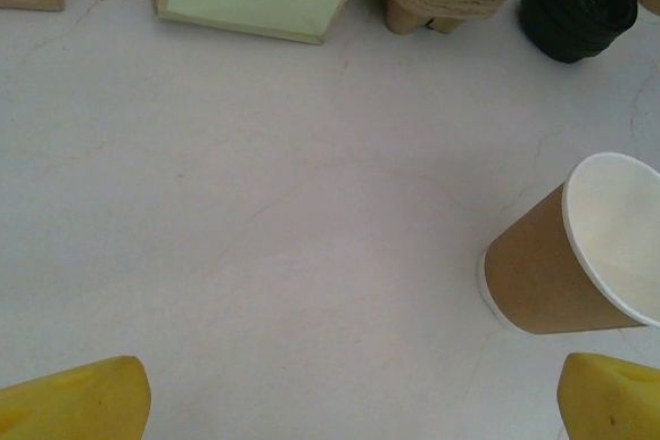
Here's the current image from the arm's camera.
Q1. How far must the arm move sideways so the gripper is aligned with the cup at <609, 252>, in centimetres? Tell me briefly.
A1. 14.9cm right, roughly.

Q2. How far ahead of your fingertips is the cup at <609, 252>, counting only the way the gripper faces, in centimetres? Tell me briefly.
A2. That'd be 15.2cm.

